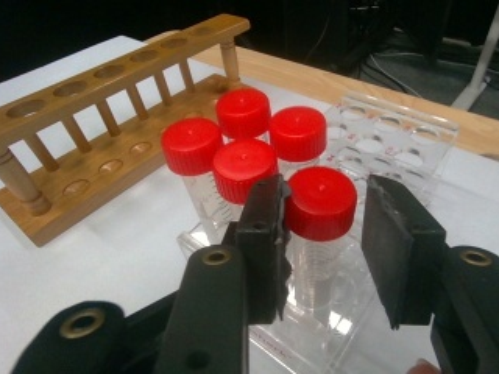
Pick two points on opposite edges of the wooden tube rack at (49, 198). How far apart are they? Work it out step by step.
Actual size: about 21.7 cm
Edge pixels: (4, 183), (238, 82)
Size in pixels = sqrt((238 - 4)^2 + (183 - 82)^2) = 255 px
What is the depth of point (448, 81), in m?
1.617
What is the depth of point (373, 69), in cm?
174.2
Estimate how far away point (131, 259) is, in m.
0.233
